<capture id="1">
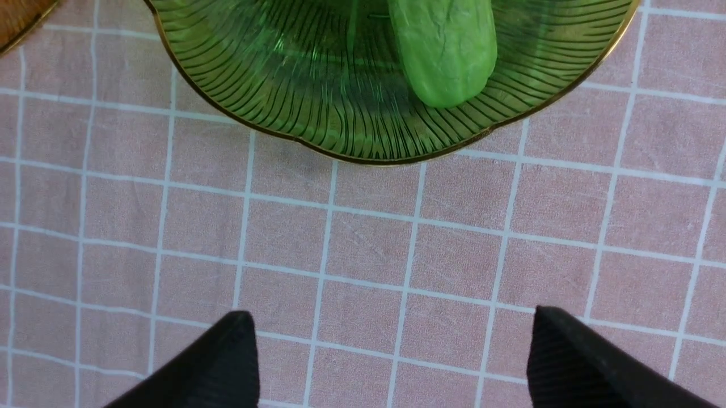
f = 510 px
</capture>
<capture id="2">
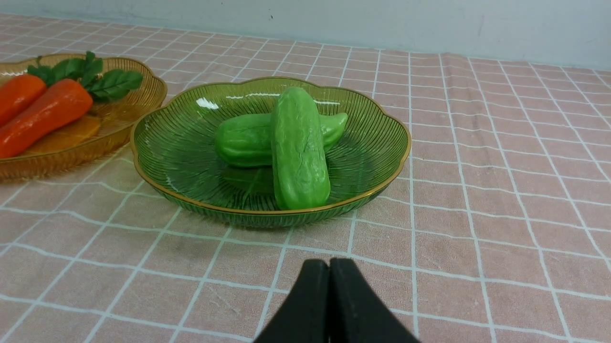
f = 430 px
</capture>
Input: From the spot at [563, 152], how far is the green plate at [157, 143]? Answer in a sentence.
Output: The straight-line distance between the spot at [563, 152] and the green plate at [157, 143] is 41.9 cm.
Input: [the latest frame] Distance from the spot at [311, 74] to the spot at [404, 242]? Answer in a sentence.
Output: The distance from the spot at [404, 242] to the spot at [311, 74] is 36.4 cm.
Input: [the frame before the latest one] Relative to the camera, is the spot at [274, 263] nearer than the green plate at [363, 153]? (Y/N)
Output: N.
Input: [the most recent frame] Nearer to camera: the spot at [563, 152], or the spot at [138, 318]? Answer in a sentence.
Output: Comparing the spot at [563, 152] and the spot at [138, 318], the smaller distance from the camera belongs to the spot at [138, 318].
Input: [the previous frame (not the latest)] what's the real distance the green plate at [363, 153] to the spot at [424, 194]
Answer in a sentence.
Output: Measured point to point, the green plate at [363, 153] and the spot at [424, 194] are 4.7 cm apart.
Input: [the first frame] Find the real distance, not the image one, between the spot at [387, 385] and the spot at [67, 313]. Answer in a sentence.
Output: distance from the spot at [387, 385] to the spot at [67, 313] is roughly 19.7 cm
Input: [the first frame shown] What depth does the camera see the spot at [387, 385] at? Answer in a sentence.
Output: The distance from the camera to the spot at [387, 385] is 29.2 cm.
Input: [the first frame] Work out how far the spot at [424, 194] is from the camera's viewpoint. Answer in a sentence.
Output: The picture puts the spot at [424, 194] at a depth of 27.6 cm.
